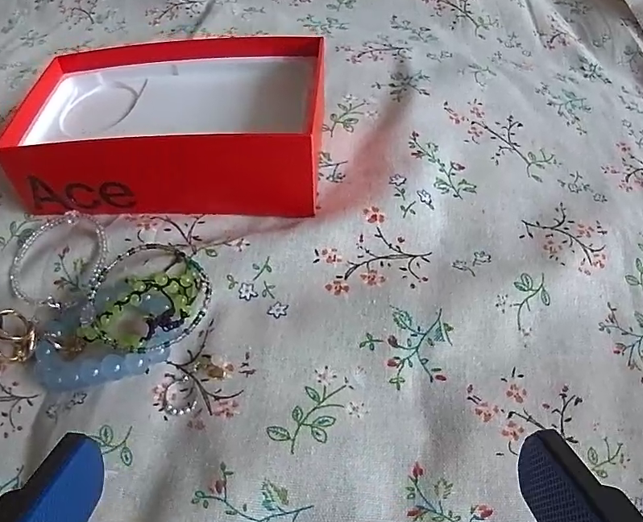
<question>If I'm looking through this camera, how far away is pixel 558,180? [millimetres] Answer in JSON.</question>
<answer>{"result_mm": 296}</answer>
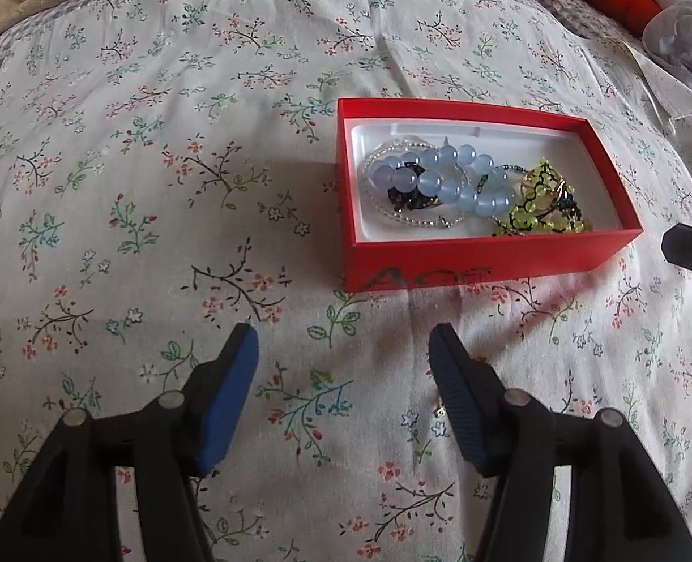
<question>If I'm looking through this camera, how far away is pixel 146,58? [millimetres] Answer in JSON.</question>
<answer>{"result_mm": 268}</answer>
